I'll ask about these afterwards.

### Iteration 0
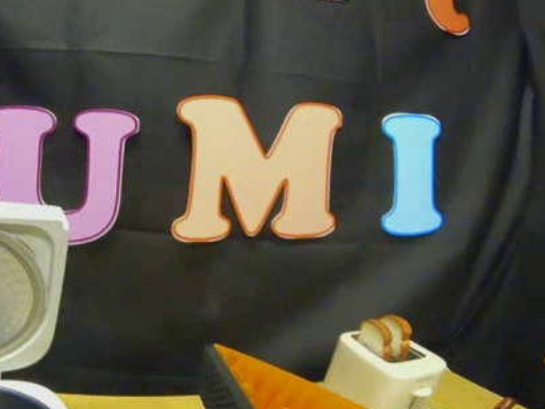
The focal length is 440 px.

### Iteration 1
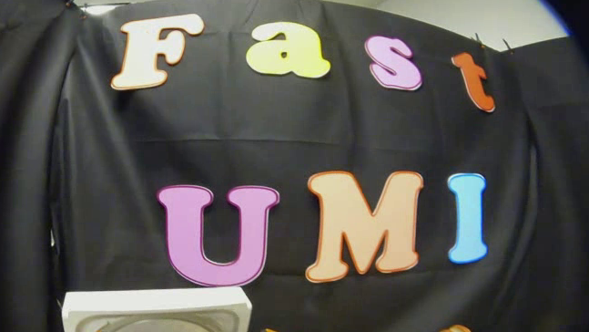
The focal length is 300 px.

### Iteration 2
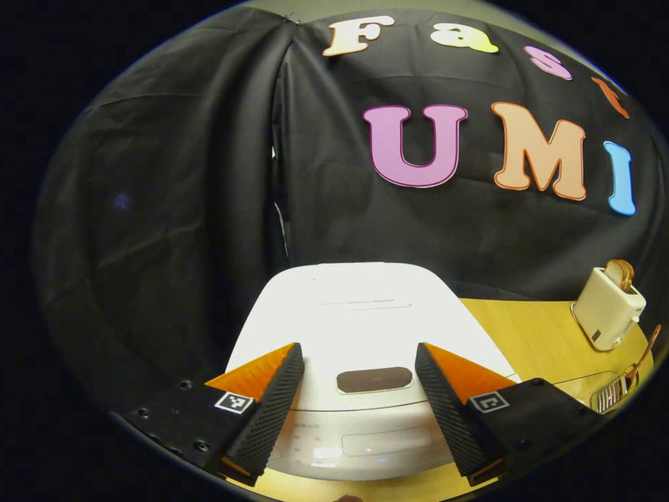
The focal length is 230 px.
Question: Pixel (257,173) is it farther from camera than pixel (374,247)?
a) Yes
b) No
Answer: b)

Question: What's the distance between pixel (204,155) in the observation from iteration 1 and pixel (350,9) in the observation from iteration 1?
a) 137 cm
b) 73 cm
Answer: b)

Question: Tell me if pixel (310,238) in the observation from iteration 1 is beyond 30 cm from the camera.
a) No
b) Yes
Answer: b)

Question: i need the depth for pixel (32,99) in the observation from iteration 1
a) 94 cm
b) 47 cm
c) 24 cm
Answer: b)

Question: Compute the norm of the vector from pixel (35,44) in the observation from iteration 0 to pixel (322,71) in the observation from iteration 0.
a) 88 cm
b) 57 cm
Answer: b)

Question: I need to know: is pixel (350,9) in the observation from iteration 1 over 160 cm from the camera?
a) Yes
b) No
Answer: b)

